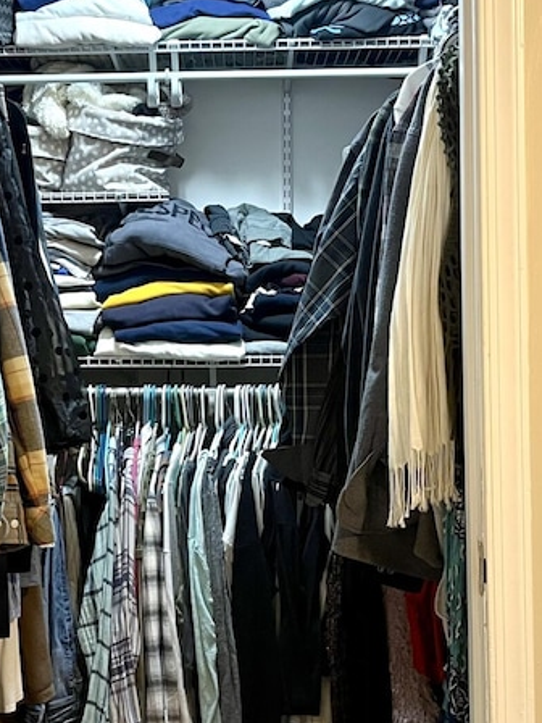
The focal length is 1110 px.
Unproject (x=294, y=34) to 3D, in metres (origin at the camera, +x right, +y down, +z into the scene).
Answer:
(0.06, -0.82, 2.81)

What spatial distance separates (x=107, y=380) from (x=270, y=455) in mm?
1169

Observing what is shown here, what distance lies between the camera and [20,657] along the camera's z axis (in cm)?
212

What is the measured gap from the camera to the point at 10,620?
1837 millimetres

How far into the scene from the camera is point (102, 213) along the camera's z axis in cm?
297

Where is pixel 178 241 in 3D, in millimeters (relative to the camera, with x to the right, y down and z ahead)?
(-229, -296, 2736)

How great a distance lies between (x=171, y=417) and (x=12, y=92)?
98 cm

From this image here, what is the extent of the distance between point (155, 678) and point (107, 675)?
11cm

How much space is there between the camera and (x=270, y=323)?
2.79 meters

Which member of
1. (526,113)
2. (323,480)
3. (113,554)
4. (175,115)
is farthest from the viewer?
(175,115)

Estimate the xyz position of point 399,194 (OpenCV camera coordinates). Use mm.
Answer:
(191, -250, 1685)

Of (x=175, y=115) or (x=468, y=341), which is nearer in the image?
(x=468, y=341)

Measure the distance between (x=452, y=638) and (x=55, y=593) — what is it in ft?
3.40

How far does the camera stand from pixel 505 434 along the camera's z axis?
4.47 ft

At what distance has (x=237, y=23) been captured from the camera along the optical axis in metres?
2.79

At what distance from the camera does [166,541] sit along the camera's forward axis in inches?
100

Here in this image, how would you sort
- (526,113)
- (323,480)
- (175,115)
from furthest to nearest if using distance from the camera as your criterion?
(175,115), (323,480), (526,113)

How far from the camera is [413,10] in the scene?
2.82 metres

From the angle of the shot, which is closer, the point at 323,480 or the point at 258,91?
the point at 323,480

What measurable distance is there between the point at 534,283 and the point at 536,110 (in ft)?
0.69

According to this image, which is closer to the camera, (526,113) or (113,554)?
(526,113)

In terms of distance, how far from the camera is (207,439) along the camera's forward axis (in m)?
2.78

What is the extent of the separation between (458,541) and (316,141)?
1801 millimetres
